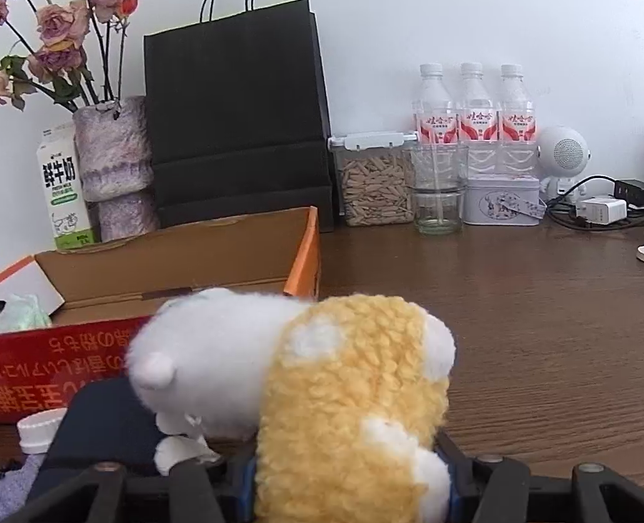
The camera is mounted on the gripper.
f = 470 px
**Question:** distance camera the case seen at 102,433
(in cm) A rough figure will do.
**Answer:** 19

**Question:** distance camera the red cardboard box seen at 37,364
(in cm) A rough figure will do.
**Answer:** 24

**Question:** distance camera the surface at 97,316
(in cm) A rough figure will do.
**Answer:** 44

**Question:** Which of the yellow-and-white plush toy seen at 324,408 and the surface at 124,60 is at the greater distance from the camera?
**Answer:** surface at 124,60

